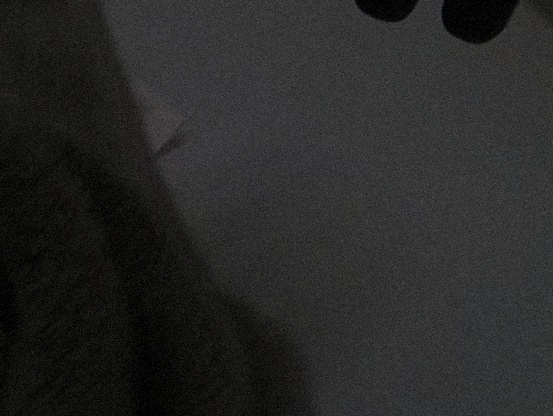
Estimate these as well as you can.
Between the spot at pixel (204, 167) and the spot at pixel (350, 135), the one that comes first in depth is the spot at pixel (204, 167).
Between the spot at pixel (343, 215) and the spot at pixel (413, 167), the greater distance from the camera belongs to the spot at pixel (413, 167).
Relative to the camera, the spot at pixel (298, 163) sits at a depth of 358 millimeters.
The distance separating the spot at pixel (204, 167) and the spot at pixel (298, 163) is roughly 53 millimeters.
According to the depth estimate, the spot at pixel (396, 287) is 335 millimeters from the camera.
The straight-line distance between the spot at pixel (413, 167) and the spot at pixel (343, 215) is 73 millimeters.
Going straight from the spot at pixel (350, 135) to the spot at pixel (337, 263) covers 92 millimeters.
